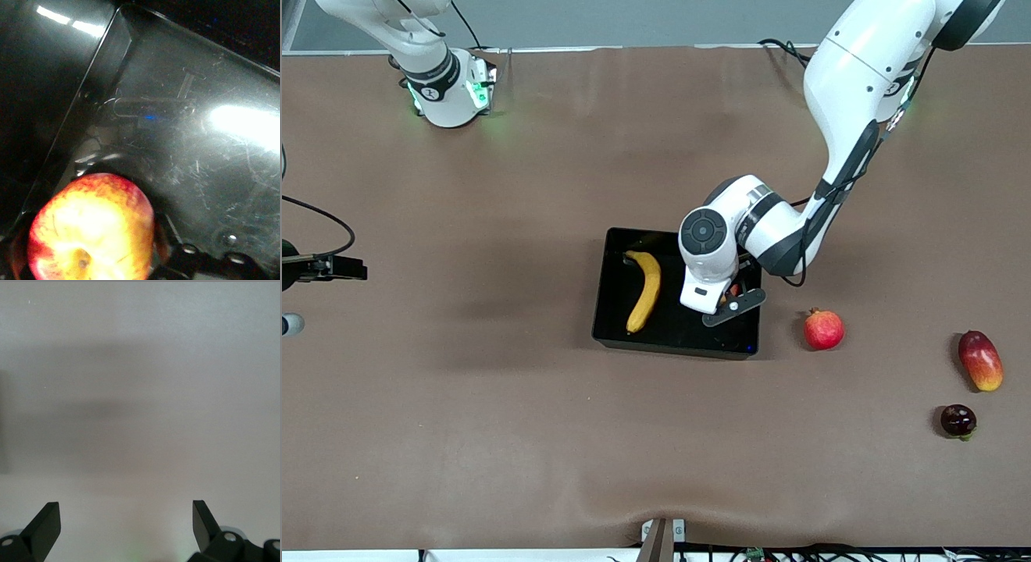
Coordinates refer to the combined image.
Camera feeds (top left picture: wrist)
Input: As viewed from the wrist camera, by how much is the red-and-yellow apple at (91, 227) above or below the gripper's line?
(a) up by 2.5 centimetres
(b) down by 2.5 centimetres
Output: (a) up by 2.5 centimetres
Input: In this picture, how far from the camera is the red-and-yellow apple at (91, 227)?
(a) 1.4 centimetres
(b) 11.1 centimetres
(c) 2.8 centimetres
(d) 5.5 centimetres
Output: (b) 11.1 centimetres
